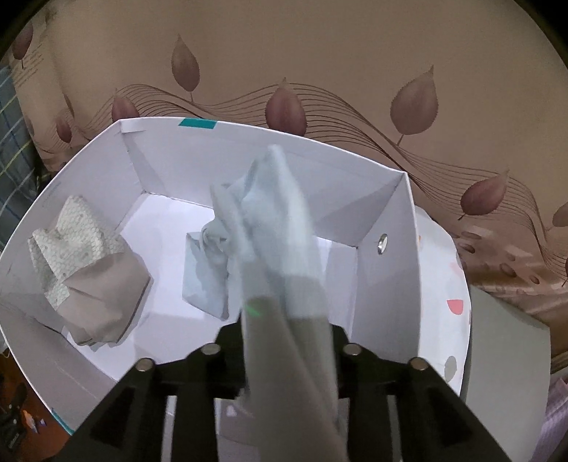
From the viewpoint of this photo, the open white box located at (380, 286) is 15.7cm away.
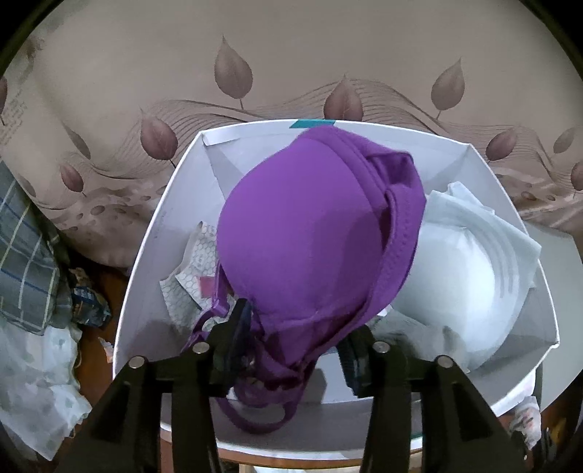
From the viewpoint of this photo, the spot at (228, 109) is 27.8cm away.
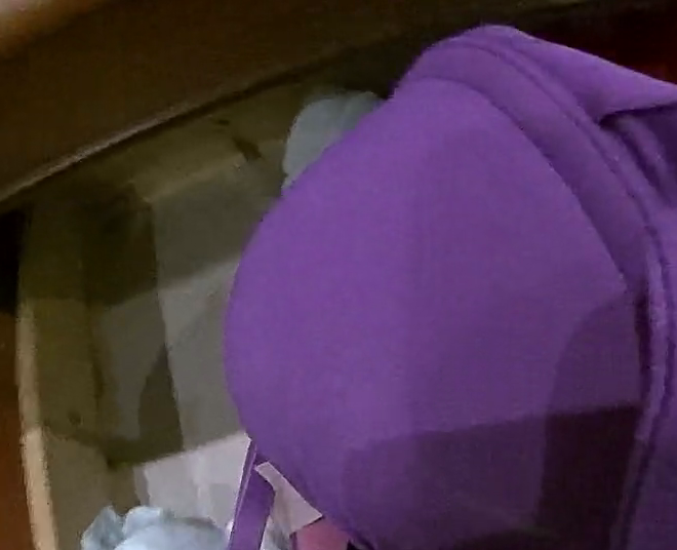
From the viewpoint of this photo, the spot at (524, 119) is 9.0cm away.
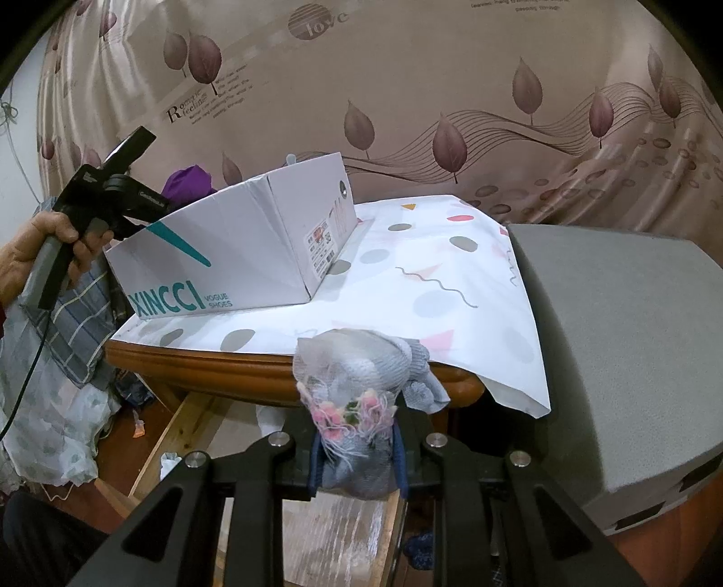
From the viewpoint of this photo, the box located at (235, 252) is 21.7cm away.
